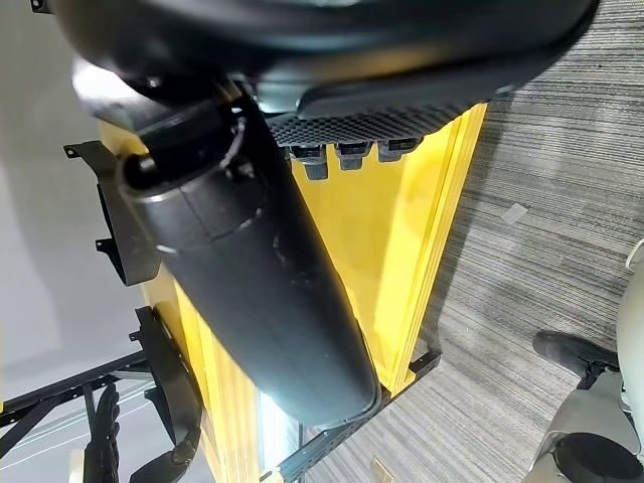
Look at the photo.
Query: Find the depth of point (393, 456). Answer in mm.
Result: Around 1090 millimetres.
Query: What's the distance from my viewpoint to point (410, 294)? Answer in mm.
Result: Approximately 514 millimetres.
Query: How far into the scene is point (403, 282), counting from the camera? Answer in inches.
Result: Close to 20.4 inches.
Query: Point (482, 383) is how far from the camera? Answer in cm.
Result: 75.0 centimetres or so.
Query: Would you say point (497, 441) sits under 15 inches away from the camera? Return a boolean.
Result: false
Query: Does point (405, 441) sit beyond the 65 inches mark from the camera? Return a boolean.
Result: false
